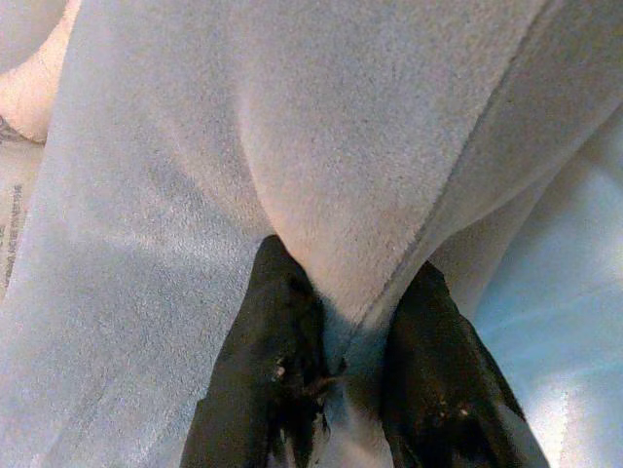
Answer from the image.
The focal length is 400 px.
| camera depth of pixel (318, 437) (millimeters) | 69 |
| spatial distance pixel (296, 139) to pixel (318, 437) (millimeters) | 52 |
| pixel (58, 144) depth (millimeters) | 135 |
